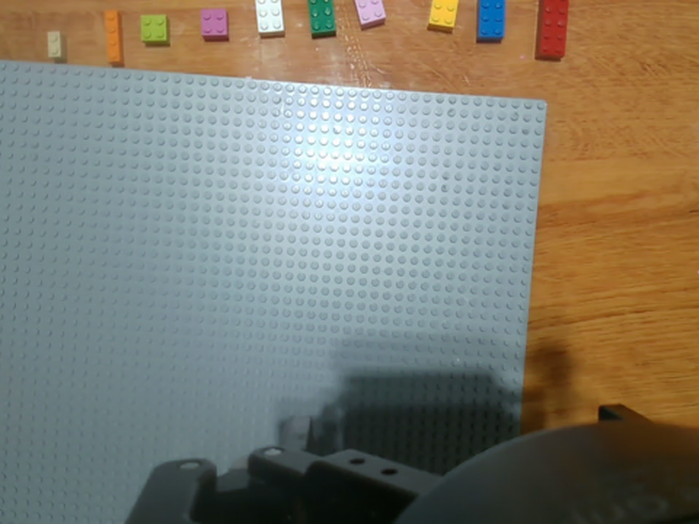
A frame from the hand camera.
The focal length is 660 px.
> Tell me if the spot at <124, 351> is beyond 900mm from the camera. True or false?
false
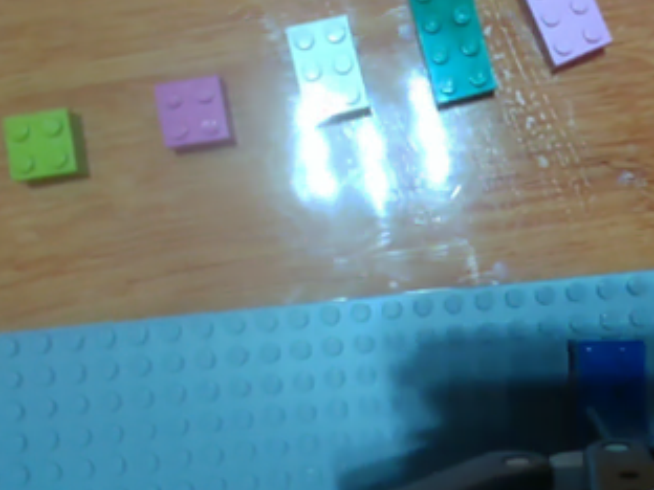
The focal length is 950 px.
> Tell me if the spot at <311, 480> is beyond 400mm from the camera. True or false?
false
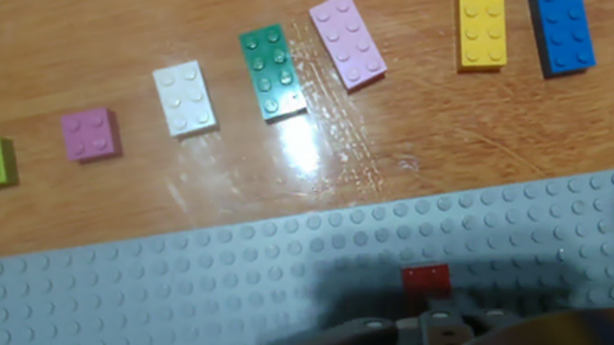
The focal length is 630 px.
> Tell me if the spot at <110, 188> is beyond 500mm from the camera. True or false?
false
